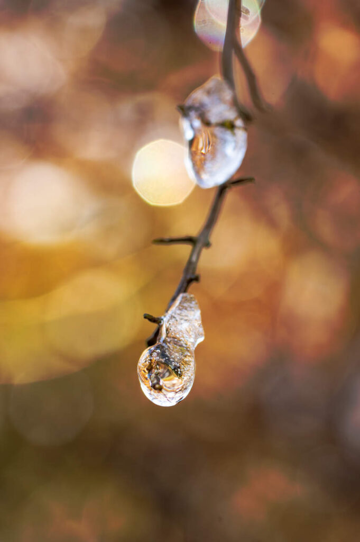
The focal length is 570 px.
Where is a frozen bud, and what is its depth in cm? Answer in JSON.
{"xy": [172, 354], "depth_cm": 7.9}
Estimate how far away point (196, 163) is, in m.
0.09
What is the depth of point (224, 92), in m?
0.10
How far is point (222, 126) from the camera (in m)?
0.09
